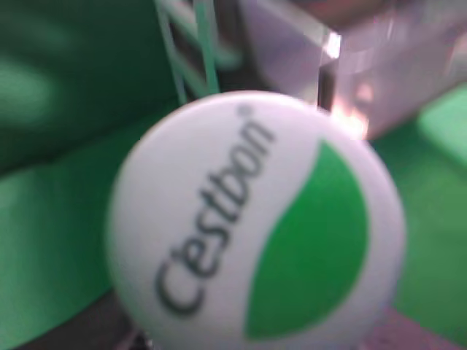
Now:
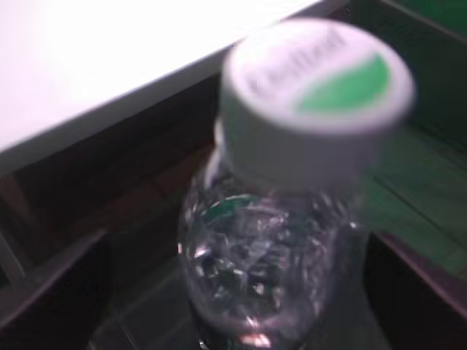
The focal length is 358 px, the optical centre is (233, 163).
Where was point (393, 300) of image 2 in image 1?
on the gripper
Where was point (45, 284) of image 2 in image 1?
on the gripper
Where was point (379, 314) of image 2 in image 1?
on the gripper
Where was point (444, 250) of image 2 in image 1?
out of view
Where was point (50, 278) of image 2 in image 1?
on the gripper
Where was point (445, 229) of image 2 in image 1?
out of view
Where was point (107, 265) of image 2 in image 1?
on the gripper
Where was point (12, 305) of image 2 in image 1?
on the gripper
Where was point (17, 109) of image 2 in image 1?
out of view
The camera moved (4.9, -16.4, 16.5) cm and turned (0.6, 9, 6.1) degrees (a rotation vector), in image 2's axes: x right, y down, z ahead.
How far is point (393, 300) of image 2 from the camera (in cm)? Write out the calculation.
Match in image 1: it moves with the camera, so can't triangulate
Depth by eye ≈ 10.2 cm
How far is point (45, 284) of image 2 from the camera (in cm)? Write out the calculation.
Match in image 1: it moves with the camera, so can't triangulate
Depth by eye ≈ 8.4 cm
